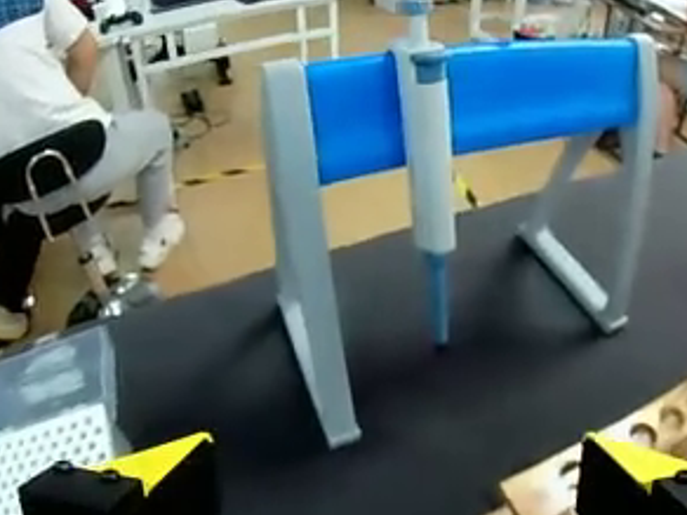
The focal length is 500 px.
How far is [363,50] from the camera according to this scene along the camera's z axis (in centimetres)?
312.9

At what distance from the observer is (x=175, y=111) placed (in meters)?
2.601

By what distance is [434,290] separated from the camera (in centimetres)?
32.4

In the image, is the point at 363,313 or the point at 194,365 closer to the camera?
the point at 194,365

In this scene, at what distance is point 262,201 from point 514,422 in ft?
5.420

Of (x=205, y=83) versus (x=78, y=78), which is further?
(x=205, y=83)

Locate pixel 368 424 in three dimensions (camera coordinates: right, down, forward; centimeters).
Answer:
(1.9, 13.6, 39.2)

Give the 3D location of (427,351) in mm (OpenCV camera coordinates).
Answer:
(75, 86, 444)

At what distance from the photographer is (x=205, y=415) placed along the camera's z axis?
15.87 inches

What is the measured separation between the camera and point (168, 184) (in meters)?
1.603

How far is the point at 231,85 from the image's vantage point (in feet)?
9.183

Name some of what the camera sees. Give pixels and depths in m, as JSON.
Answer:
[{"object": "pipette", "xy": [434, 175], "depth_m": 0.272}]

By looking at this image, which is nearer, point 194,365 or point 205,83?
point 194,365

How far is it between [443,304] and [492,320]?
158 millimetres

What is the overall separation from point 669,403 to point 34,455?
0.464 meters

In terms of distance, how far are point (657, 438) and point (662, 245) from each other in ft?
1.141

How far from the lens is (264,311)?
48.7cm

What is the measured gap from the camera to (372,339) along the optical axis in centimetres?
45.6
